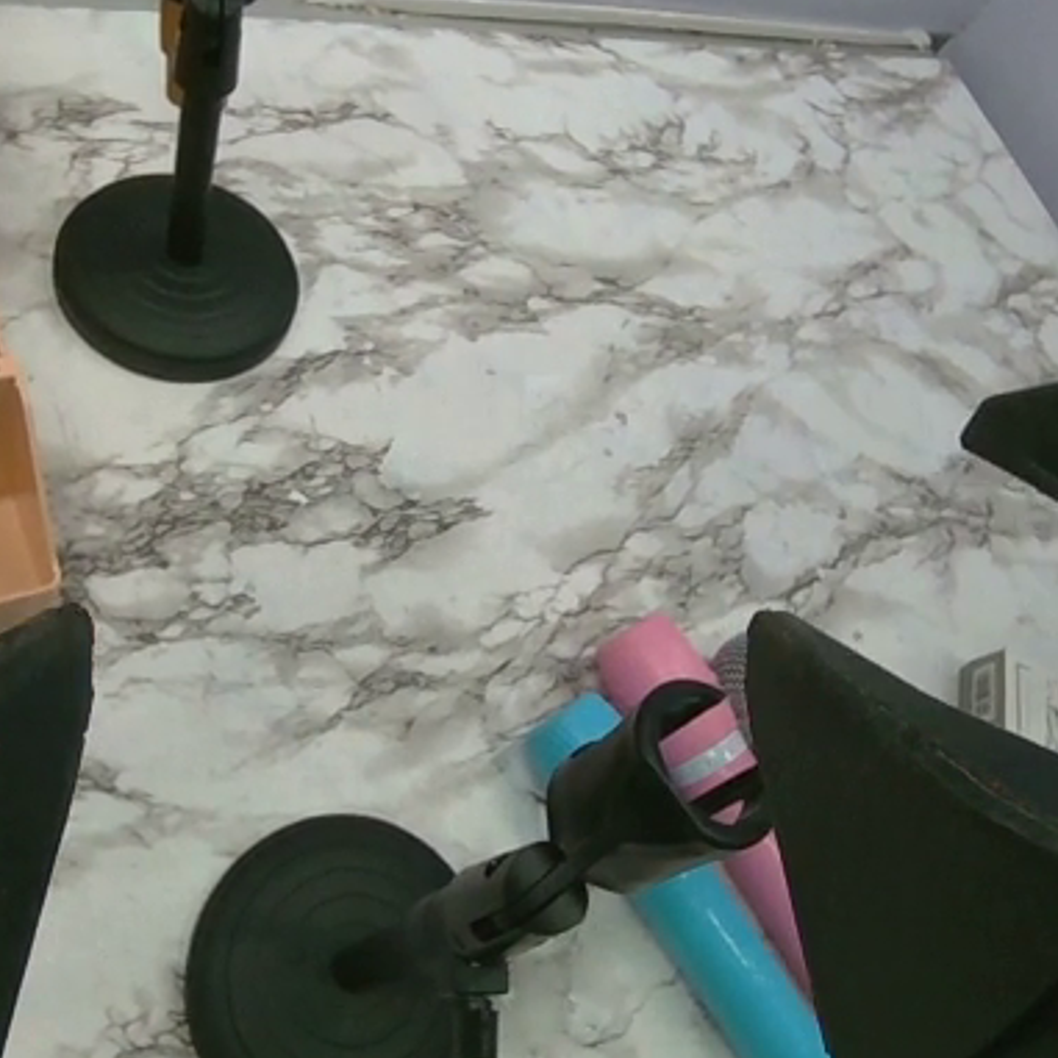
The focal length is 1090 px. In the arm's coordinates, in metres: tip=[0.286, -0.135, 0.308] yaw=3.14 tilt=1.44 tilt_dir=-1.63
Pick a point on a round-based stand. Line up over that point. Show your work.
Round-based stand: pixel (176, 323)
Spot straight below the gripper: (155, 958)
Offset right in the image ≈ -0.030 m
Offset up in the image ≈ 0.262 m
Image right, in the arm's axes = (cos(yaw), sin(yaw)) = (cos(3.14), sin(3.14)) = (-1.000, 0.002)
Image up, in the arm's axes = (-sin(yaw), cos(yaw)) = (-0.002, -1.000)
Move = offset right × image right + offset up × image up = -0.030 × (-1.000, 0.002) + 0.262 × (-0.002, -1.000) = (0.029, -0.262) m
Goal = tip + move = (0.286, -0.135) + (0.029, -0.262) = (0.315, -0.397) m
Length of the move = √(0.029² + (-0.262)²) = 0.264 m
Lined up before moving (within 0.02 m)? 0.264 ≥ 0.02, so no
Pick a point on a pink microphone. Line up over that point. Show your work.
Pink microphone: pixel (653, 651)
Spot straight below the gripper: (155, 958)
Offset right in the image ≈ 0.186 m
Offset up in the image ≈ 0.126 m
Image right, in the arm's axes = (cos(yaw), sin(yaw)) = (cos(3.14), sin(3.14)) = (-1.000, 0.002)
Image up, in the arm's axes = (-sin(yaw), cos(yaw)) = (-0.002, -1.000)
Move = offset right × image right + offset up × image up = 0.186 × (-1.000, 0.002) + 0.126 × (-0.002, -1.000) = (-0.186, -0.126) m
Goal = tip + move = (0.286, -0.135) + (-0.186, -0.126) = (0.100, -0.261) m
Length of the move = √((-0.186)² + (-0.126)²) = 0.225 m
Lined up before moving (within 0.02 m)? 0.225 ≥ 0.02, so no
